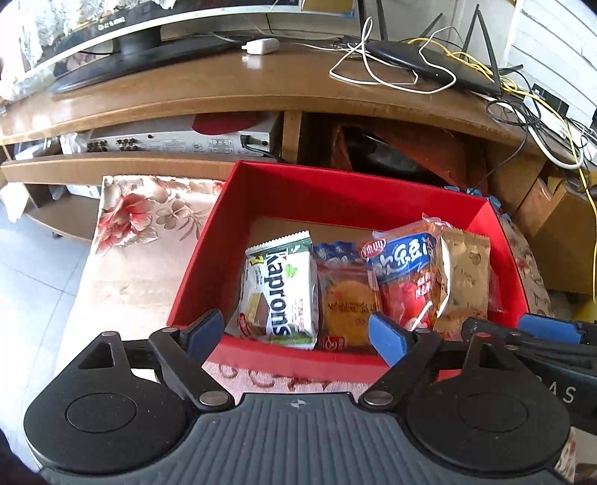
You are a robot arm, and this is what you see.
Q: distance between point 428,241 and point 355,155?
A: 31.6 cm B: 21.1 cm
B

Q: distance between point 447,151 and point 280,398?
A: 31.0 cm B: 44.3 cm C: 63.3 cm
B

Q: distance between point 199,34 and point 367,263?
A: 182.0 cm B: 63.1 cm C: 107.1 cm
B

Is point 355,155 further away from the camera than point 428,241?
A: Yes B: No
A

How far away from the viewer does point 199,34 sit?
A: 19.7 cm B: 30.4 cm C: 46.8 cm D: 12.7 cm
C

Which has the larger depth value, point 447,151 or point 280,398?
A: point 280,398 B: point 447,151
B

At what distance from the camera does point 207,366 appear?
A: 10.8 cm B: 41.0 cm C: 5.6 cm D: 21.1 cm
D

